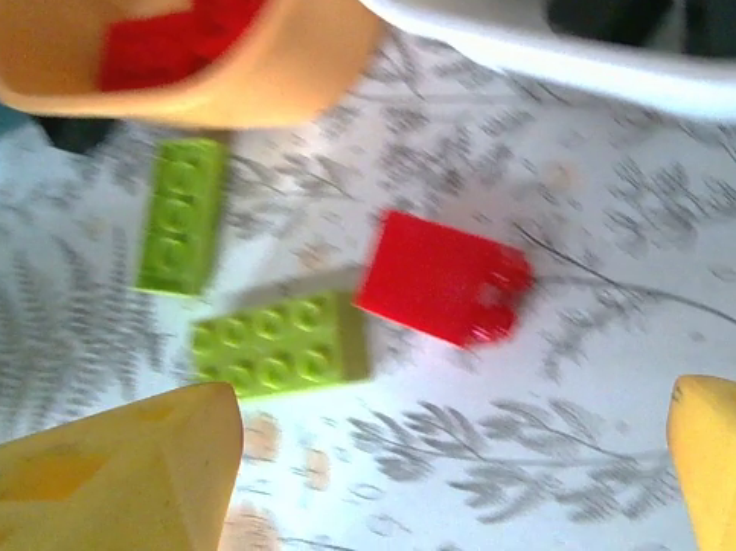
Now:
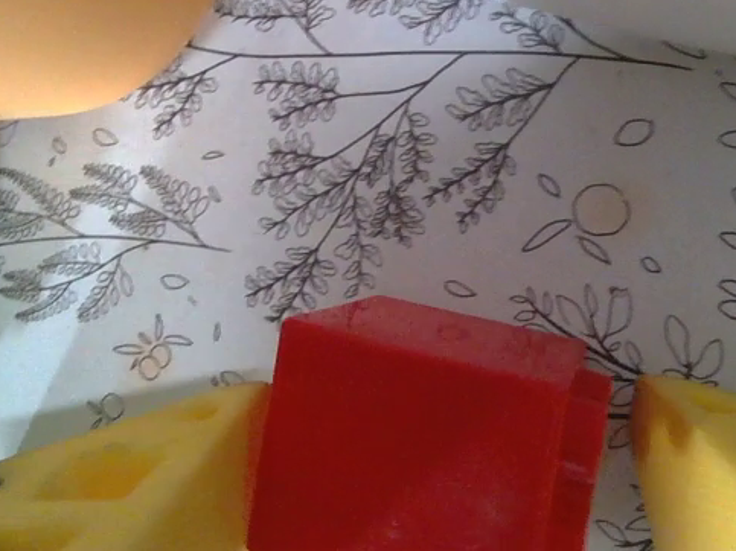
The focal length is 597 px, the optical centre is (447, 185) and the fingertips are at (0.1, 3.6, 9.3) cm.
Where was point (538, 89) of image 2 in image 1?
[526, 118]
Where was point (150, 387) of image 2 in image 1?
[314, 275]
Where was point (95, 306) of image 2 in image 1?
[285, 230]
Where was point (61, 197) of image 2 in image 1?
[271, 172]
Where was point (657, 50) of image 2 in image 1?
[586, 100]
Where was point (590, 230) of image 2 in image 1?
[547, 187]
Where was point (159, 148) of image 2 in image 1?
[327, 146]
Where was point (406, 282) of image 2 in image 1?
[454, 214]
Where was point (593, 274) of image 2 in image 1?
[546, 209]
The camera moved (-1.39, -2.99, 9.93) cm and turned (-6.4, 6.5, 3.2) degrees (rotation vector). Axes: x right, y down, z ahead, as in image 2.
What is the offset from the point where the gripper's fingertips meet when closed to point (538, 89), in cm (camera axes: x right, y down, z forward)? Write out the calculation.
In image 1: (526, 118)
Lens distortion: small
Corrected for the turn = (526, 118) rotated by (6.4, -6.5, -3.2) degrees = (453, 48)
Shift in x = 453 - 538 = -85 px
Pixels from centre = 453 - 447 = 6 px
Depth = (focal length * move right - pixels from centre * move ahead) / shift = (597 * (-1.39) - 6 * 9.93) / (-85) = (-829.83 - 59.58) / (-85) = -889.41 / (-85) = 10.5 cm
Right of the camera = (x - centre x) * depth / focal length = (538 - 447) * 10.5 / 597 = 1.6 cm
Down from the camera = (y - centre y) * depth / focal length = (89 - 185) * 10.5 / 597 = -1.7 cm
From the fingertips = (right, down, depth) - fingertips = (1.6, -1.7, 10.5) - (0.1, 3.6, 9.3) = (1.5, -5.3, 1.2) cm
Between the fingers? no
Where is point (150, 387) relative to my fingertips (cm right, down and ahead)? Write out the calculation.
In image 1: (314, 275)
Lens distortion: small
Corrected for the turn = (314, 275) rotated by (6.4, -6.5, -3.2) degrees = (246, 219)
Shift in y = 219 - 387 = -168 px
Pixels from centre = 219 - 185 = 34 px
Depth = (focal length * move down - pixels from centre * move ahead) / shift = (597 * (-2.99) - 34 * 9.93) / (-168) = (-1785.03 - 337.62) / (-168) = -2122.65 / (-168) = 12.6 cm
Right of the camera = (x - centre x) * depth / focal length = (150 - 447) * 12.6 / 597 = -6.3 cm
Down from the camera = (y - centre y) * depth / focal length = (387 - 185) * 12.6 / 597 = 4.3 cm
From the fingertips = (right, down, depth) - fingertips = (-6.3, 4.3, 12.6) - (0.1, 3.6, 9.3) = (-6.4, 0.7, 3.3) cm
Between the fingers? no
